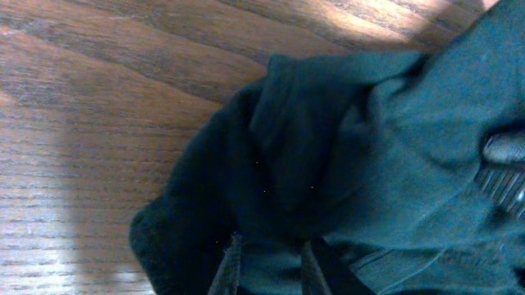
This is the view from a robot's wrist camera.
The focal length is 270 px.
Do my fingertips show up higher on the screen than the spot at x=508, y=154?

No.

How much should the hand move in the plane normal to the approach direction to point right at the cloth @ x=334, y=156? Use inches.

Right by 1.0 in and up by 1.1 in.

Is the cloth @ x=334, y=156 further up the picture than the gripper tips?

Yes.

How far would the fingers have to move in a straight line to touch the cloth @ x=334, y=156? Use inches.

1.6 in.

